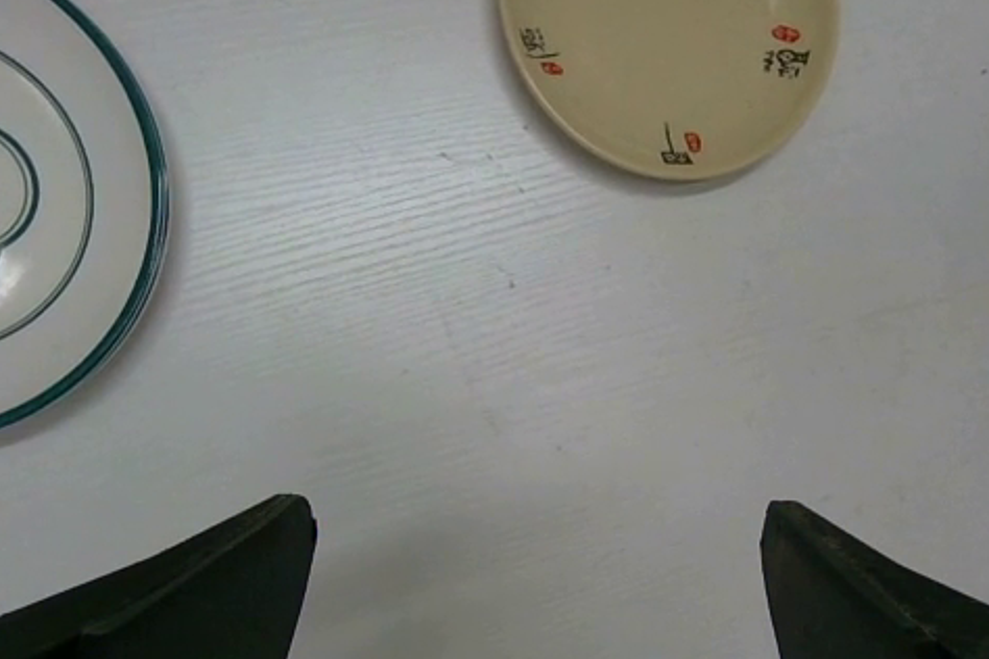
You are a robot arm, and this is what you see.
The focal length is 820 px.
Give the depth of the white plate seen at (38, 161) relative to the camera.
The white plate seen at (38, 161) sits about 30.0cm away.
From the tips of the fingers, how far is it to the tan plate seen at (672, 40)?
Around 28.0cm, I'd say.
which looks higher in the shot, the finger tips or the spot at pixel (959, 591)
In the shot, the finger tips appear higher than the spot at pixel (959, 591).
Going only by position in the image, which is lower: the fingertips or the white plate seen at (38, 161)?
In the image, the fingertips appear lower than the white plate seen at (38, 161).
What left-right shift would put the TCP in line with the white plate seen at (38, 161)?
For the white plate seen at (38, 161): 19.0cm to the left.
